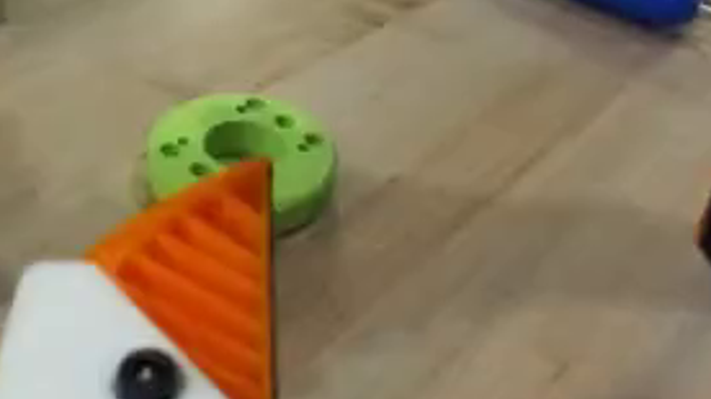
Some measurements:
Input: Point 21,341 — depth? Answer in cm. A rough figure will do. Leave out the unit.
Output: 14
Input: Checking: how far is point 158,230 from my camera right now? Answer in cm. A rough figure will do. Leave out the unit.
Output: 17
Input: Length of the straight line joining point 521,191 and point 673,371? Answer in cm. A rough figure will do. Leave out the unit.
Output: 12
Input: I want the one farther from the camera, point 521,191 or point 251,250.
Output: point 521,191
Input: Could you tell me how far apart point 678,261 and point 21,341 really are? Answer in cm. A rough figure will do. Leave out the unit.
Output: 37
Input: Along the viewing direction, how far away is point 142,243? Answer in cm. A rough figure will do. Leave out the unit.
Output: 17
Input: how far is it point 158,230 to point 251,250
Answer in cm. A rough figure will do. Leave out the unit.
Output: 2
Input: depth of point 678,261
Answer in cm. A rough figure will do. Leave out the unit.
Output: 46
